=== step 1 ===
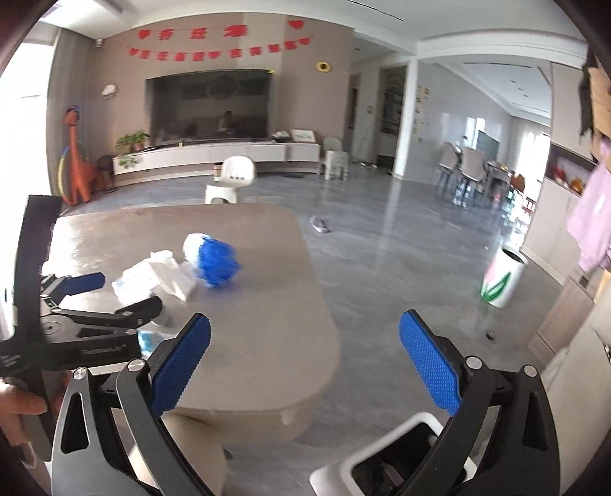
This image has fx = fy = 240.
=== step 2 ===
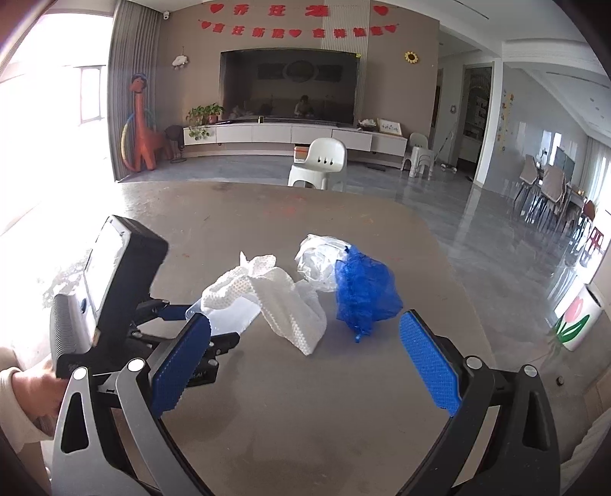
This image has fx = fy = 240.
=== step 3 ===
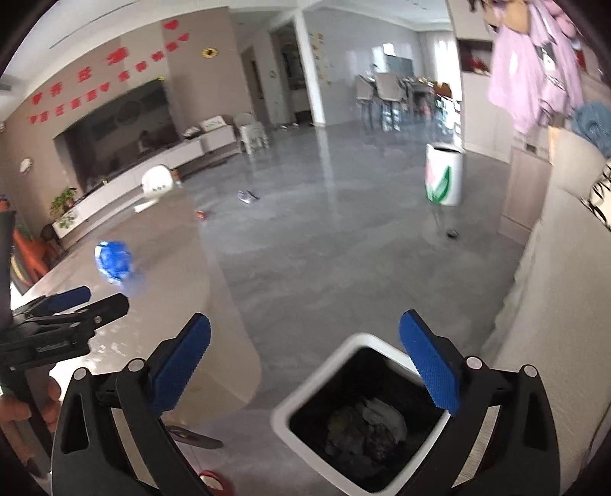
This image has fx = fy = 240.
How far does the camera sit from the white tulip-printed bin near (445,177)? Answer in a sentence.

It's 100 cm away.

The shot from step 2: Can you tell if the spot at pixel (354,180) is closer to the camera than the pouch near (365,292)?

no

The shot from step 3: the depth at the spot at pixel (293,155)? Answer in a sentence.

I'd estimate 226 cm.

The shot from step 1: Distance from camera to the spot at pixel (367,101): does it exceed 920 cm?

no

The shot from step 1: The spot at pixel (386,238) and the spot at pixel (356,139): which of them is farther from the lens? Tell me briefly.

Looks like the spot at pixel (356,139).

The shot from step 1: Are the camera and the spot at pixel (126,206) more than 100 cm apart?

yes

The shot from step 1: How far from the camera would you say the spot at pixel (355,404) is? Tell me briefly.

About 58 cm.

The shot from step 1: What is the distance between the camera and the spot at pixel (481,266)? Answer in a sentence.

It's roughly 136 cm from the lens.

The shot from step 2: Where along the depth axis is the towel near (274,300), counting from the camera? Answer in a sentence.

The towel near (274,300) sits about 24 cm away.

